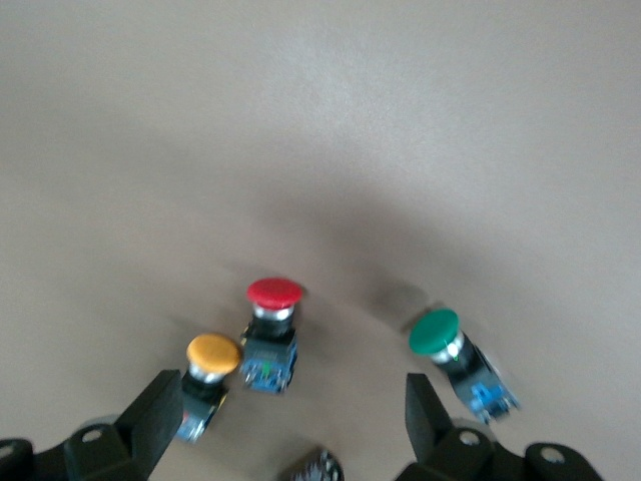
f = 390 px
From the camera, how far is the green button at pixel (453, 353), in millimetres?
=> Approx. 256 millimetres.
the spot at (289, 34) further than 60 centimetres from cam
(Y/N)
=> N.
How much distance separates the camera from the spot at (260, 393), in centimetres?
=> Approx. 31.4 centimetres.
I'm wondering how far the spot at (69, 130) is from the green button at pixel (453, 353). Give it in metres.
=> Approx. 0.317 metres.
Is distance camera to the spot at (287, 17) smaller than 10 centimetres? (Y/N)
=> N.
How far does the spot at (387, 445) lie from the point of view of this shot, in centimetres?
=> Approx. 31.0 centimetres.
